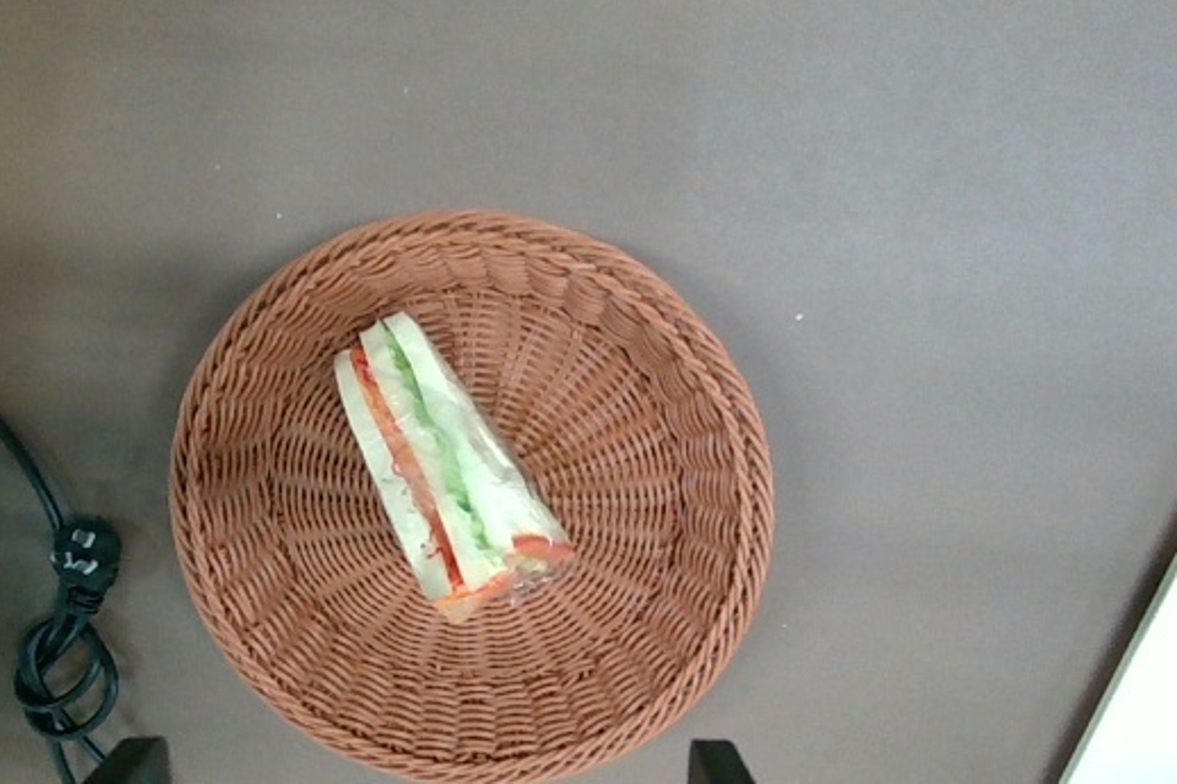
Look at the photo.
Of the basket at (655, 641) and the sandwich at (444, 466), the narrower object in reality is the sandwich.
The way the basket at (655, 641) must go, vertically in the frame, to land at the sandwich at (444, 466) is up.
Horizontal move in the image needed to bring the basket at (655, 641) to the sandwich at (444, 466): left.
